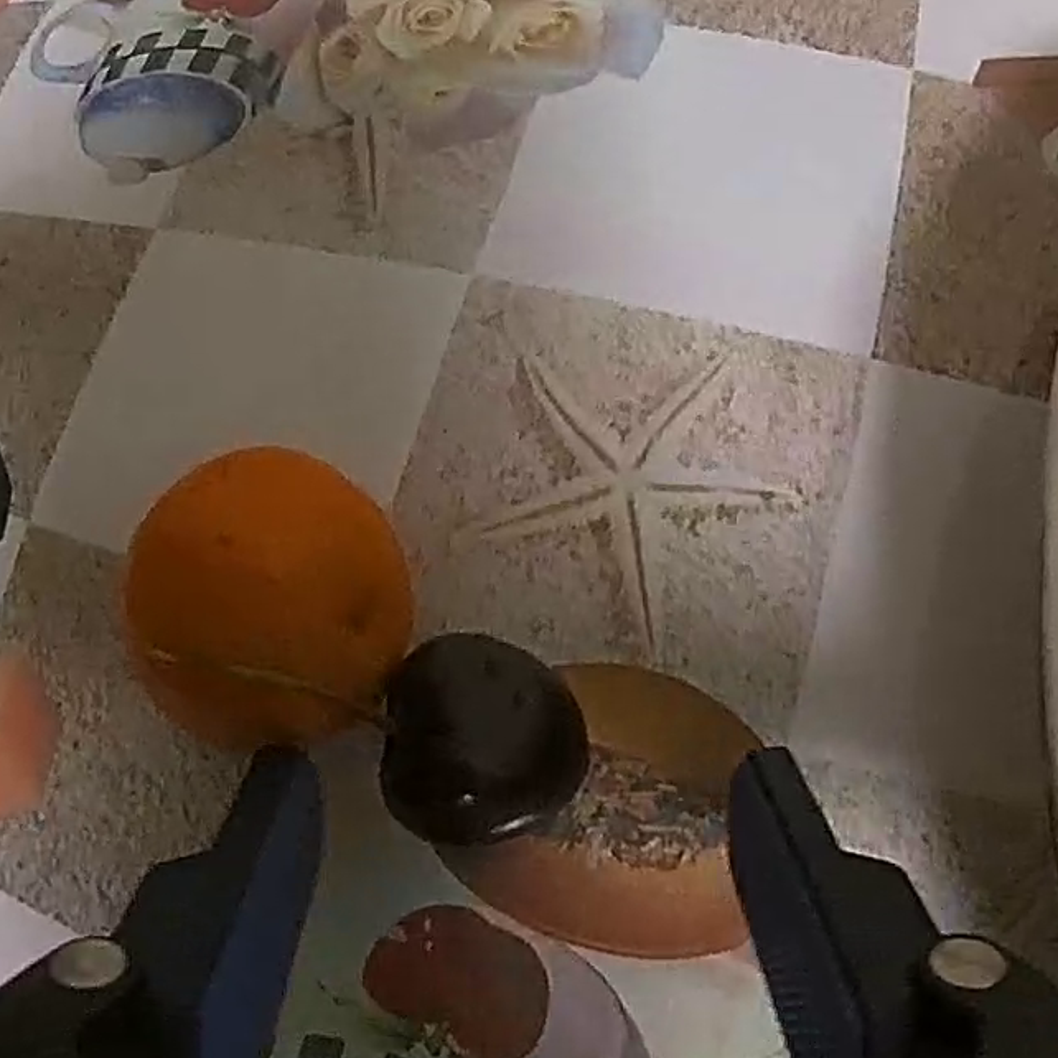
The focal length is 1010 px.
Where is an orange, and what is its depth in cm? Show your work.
Pixel: (267, 603)
Edge pixels: (124, 619), (409, 575)
Size in pixels = √((409 - 124)² + (619 - 575)²) = 288 px
True size ≈ 3.8 cm
Distance from the camera = focal length × true size / size in pixels = 1010 × 3.8 / 288 = 13.3 cm
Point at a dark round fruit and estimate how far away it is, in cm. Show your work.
Pixel: (486, 745)
Edge pixels: (484, 635), (484, 842)
Size in pixels = 842 - 635 = 207 px
True size ≈ 2.7 cm
Distance from the camera = focal length × true size / size in pixels = 1010 × 2.7 / 207 = 13.2 cm
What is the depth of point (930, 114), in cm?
16.2
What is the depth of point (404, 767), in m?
0.126
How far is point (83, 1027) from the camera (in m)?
0.067
